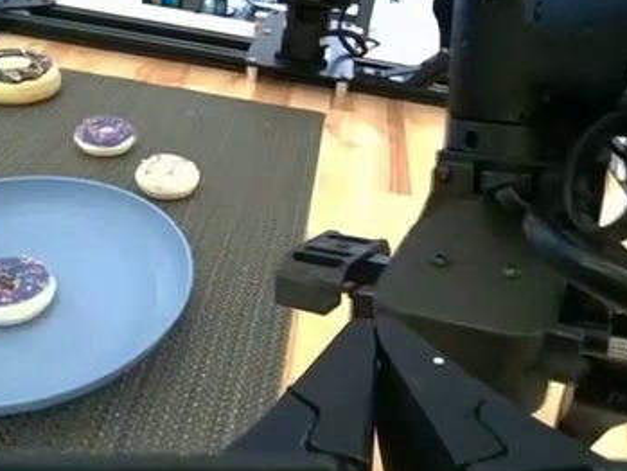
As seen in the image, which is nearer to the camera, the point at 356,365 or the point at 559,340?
the point at 356,365

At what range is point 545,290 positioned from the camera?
17.0 cm

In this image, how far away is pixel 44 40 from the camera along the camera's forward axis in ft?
2.49

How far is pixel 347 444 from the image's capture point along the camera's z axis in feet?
0.20

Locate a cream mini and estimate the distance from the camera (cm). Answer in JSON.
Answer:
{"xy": [167, 173], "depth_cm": 50.7}

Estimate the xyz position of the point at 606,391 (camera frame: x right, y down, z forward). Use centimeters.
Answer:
(10.2, 5.4, 20.0)

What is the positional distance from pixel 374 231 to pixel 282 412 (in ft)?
1.47

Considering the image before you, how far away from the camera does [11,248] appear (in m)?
0.41

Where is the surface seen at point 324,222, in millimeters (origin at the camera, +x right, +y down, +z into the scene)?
(10, -12, 513)

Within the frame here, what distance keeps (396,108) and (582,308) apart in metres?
0.60

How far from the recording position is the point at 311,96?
0.74 m

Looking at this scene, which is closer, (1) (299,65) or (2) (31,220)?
(2) (31,220)

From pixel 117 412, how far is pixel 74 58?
0.54 m

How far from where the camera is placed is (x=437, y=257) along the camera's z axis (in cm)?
18.5

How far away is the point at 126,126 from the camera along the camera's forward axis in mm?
568

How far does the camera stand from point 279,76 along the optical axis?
76.1cm

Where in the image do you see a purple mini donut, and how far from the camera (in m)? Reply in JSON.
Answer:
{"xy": [8, 288], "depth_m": 0.359}

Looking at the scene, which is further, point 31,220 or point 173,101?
point 173,101

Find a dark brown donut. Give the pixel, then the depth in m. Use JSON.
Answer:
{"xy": [17, 76], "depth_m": 0.599}

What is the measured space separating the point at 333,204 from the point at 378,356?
1.493 feet
